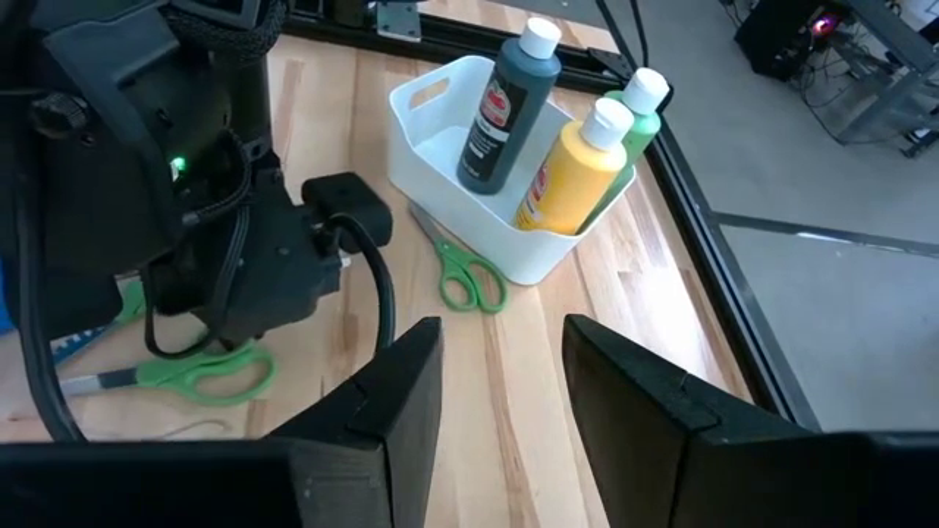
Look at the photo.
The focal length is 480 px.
### What's the horizontal offset of the white bin at column 439, row 140 from the tool tip in this view?
left 1.5 inches

### With a tolerance of 1 inch, is the gripper pointed at the dark grey bottle at column 499, row 101?
no

### How far in the gripper's pointing direction does the white bin at column 439, row 140 lie beyond the fingertips?
15.9 inches

### how far ahead of the gripper tips is the dark grey bottle at column 499, row 101 along its axis
12.1 inches

